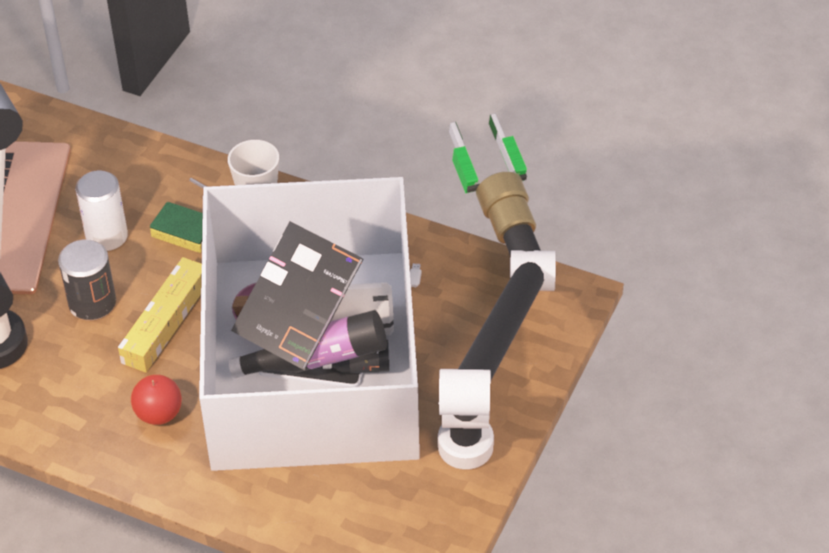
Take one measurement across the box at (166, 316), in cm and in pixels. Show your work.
Physical size ≈ 5.5 cm
Opposite edges: (149, 304), (178, 325)
Size in pixels = √((178 − 149)² + (325 − 304)²) = 36 px
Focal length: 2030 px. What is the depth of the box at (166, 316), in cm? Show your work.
Depth = focal length × physical size / size in pixels = 2030 × 5.5 / 36 = 310.1 cm
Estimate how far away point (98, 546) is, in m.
3.71
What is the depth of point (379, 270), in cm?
316.7
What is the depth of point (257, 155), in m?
3.24
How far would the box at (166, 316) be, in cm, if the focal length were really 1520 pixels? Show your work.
Depth = focal length × physical size / size in pixels = 1520 × 5.5 / 36 = 232.2 cm
